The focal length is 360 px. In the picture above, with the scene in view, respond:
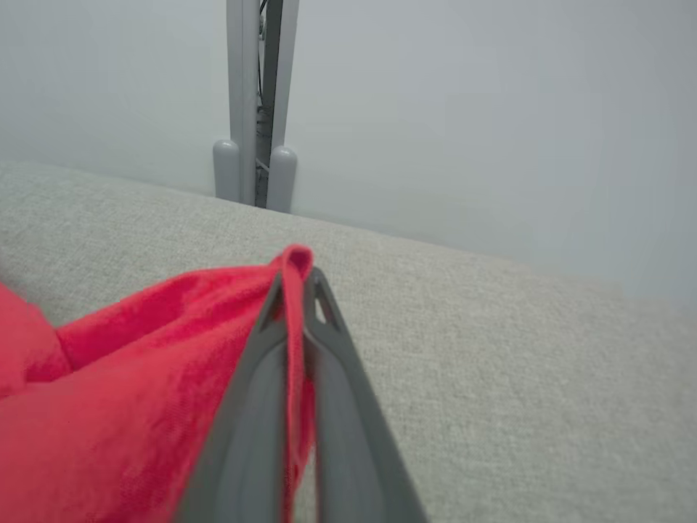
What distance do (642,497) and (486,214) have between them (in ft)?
1.475

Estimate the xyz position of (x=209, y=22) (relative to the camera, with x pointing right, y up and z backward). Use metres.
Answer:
(-0.157, 0.272, -0.382)

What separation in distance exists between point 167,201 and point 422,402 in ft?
0.637

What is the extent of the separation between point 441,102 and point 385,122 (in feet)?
0.231

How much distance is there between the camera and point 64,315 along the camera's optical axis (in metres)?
0.147

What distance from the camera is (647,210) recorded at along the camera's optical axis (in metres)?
0.557

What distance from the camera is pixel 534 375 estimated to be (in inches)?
7.81

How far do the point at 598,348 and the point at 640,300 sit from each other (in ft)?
0.289

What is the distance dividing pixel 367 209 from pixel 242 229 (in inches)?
14.61

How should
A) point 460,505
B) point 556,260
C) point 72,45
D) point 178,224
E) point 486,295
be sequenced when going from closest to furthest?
point 460,505, point 178,224, point 486,295, point 72,45, point 556,260

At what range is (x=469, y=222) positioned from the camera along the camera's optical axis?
58.4 centimetres

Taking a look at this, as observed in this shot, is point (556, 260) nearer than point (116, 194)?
No

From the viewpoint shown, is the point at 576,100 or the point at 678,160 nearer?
the point at 576,100

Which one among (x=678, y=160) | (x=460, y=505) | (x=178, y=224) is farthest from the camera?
(x=678, y=160)

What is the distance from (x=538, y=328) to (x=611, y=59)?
367mm

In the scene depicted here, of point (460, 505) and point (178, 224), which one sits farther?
point (178, 224)

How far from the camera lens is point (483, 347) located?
0.665 feet

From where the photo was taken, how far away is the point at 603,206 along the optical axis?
0.555 meters

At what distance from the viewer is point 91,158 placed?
1.620ft

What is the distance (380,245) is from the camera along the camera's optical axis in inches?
9.66

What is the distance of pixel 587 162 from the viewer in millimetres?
505

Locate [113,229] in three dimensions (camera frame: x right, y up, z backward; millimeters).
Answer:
(-137, 18, -192)

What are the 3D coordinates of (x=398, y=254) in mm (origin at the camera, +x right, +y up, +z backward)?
(33, 5, -243)
